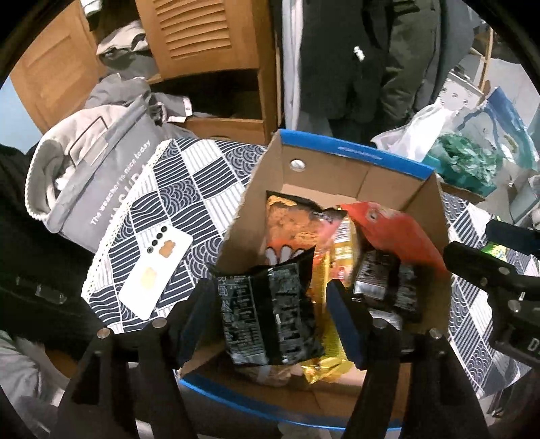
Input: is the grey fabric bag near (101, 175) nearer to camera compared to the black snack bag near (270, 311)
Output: nope
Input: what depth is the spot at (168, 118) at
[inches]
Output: 27.9 inches
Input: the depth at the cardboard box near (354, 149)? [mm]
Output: 234 millimetres
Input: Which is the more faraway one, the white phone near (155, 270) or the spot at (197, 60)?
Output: the spot at (197, 60)
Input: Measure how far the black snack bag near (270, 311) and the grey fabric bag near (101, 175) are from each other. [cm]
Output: 40.2 centimetres
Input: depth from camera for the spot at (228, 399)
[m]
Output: 0.117 metres
